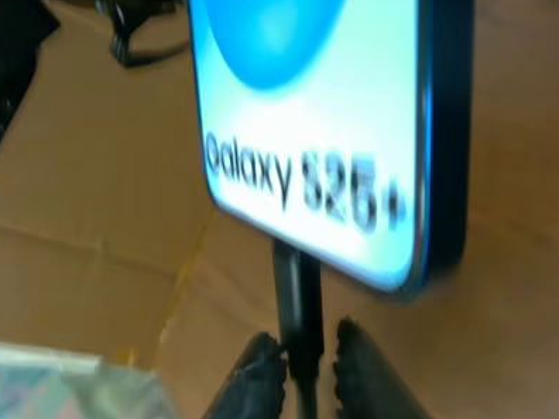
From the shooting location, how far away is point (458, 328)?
1.352 feet

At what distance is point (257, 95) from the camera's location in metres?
0.07

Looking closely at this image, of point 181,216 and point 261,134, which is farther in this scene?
point 181,216

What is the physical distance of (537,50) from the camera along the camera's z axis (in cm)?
43.4

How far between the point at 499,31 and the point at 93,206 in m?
0.70

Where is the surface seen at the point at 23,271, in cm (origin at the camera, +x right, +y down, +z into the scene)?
(-45.0, 10.9, 81.8)

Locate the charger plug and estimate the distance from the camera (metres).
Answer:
(295,294), 0.090 metres

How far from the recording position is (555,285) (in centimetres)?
35.4

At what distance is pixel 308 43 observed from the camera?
0.197 ft

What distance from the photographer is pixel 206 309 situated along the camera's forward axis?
0.82 m

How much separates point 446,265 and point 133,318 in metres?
0.94

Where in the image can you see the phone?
(312, 105)

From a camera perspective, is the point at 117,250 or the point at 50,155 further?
the point at 117,250

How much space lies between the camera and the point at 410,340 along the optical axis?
1.476 ft

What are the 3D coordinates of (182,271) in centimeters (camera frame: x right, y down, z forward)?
(-19.4, 12.5, 93.4)

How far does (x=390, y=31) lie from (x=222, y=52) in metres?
0.04

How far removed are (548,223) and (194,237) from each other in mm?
684

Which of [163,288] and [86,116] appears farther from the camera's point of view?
[163,288]

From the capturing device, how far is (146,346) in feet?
3.07
